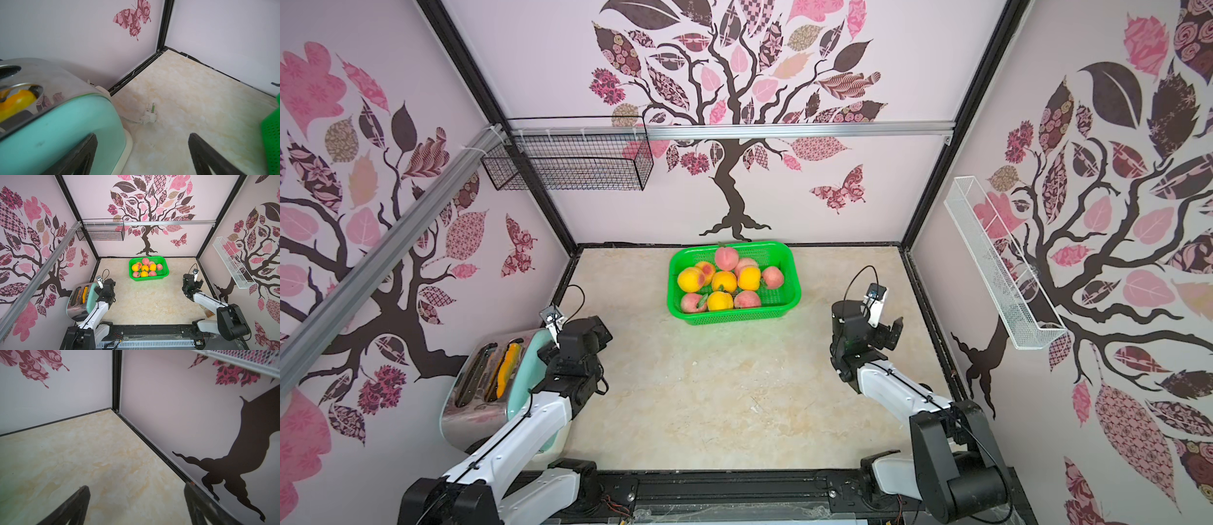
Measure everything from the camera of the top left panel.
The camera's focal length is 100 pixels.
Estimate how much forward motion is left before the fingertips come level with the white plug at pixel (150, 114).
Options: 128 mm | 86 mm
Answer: 128 mm
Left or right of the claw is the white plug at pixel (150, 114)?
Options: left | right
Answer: right
